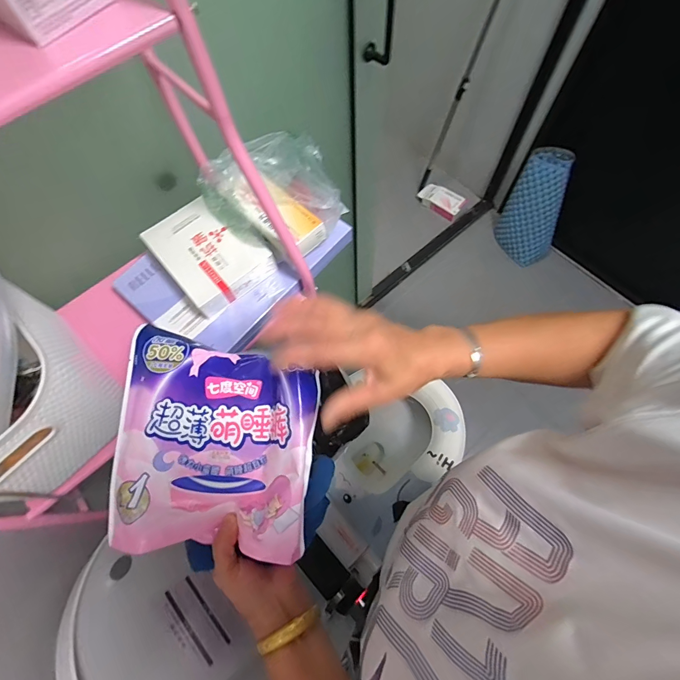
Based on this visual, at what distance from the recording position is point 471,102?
1.392 meters

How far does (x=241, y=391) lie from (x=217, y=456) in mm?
69

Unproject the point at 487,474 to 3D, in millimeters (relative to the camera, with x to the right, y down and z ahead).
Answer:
(114, 105, 278)

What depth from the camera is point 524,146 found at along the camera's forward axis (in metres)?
1.434

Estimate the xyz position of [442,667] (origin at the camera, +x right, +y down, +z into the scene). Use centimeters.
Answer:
(6.3, 20.2, 22.2)

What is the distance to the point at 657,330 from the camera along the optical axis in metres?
0.290

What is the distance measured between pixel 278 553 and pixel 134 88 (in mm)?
583

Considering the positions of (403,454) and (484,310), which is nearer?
(403,454)

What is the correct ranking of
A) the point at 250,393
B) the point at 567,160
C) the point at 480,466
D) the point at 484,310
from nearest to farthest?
the point at 480,466 < the point at 250,393 < the point at 567,160 < the point at 484,310

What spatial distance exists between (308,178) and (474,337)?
0.337 m

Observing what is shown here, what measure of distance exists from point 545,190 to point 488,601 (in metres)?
1.510

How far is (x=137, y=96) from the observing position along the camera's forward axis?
1.558 feet

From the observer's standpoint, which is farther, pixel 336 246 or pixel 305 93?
pixel 305 93

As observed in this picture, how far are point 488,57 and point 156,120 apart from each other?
1.255 meters

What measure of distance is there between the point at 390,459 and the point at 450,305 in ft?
3.679

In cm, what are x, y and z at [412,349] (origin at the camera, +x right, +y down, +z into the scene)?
(6.2, 0.8, 30.9)

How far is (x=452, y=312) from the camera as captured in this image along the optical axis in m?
1.992

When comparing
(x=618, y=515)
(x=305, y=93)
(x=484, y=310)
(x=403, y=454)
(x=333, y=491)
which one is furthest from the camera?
(x=484, y=310)

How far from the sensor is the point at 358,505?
2.755 feet

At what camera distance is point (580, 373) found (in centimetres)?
33.1

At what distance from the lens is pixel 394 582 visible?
11.36 inches

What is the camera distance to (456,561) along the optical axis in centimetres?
25.7

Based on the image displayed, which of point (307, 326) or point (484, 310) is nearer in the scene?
point (307, 326)
